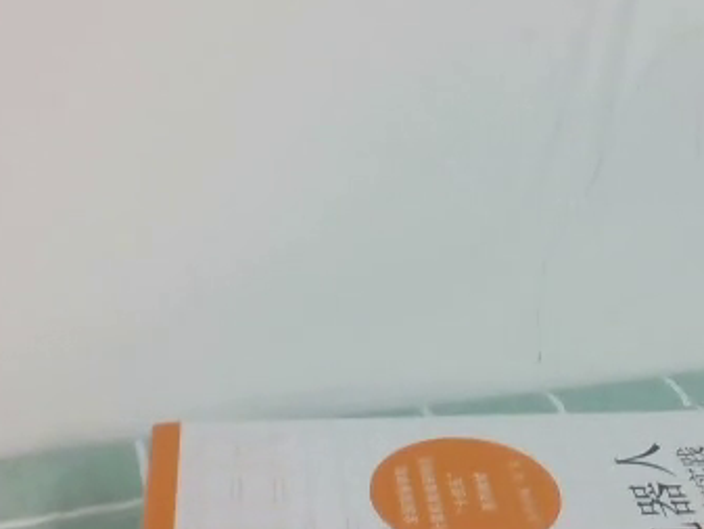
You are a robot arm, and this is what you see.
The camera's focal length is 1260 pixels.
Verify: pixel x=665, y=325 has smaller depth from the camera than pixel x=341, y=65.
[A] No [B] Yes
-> A
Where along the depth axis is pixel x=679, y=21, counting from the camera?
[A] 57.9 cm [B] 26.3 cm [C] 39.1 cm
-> C
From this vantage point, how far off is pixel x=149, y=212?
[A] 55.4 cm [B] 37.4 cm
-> B
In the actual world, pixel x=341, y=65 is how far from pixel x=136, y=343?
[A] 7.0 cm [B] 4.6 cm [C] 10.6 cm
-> C
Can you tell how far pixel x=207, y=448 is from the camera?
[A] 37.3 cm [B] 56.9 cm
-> A
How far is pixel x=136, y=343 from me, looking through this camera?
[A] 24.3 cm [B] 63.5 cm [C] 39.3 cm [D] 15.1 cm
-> C
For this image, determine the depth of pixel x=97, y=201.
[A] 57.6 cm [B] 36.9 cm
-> B
